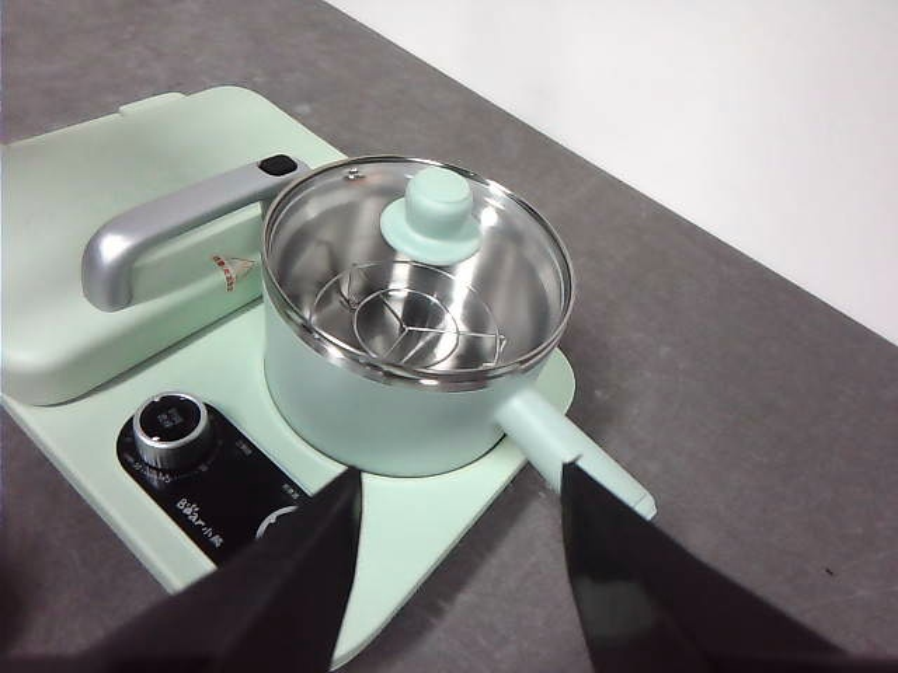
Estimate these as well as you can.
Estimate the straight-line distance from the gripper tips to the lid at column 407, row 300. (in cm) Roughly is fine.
about 25 cm
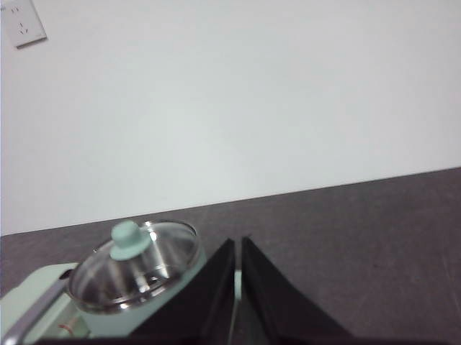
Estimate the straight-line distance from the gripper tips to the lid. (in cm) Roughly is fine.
about 29 cm
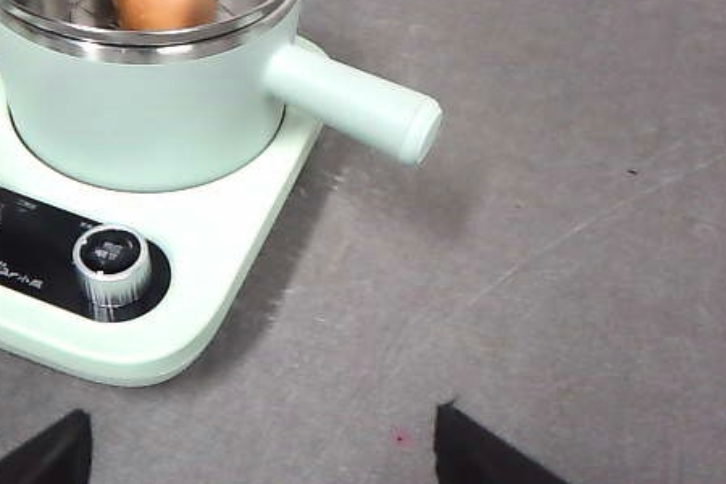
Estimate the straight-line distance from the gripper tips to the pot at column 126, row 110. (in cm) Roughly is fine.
about 23 cm
